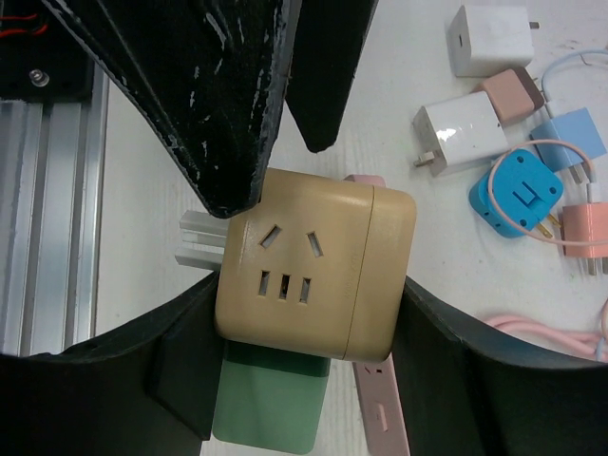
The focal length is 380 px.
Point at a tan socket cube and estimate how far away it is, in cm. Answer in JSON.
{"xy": [317, 256], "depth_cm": 11.1}
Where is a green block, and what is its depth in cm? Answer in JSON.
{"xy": [271, 393], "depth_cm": 12.9}
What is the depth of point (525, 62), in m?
0.311
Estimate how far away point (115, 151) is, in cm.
29.8
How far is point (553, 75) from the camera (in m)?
0.339
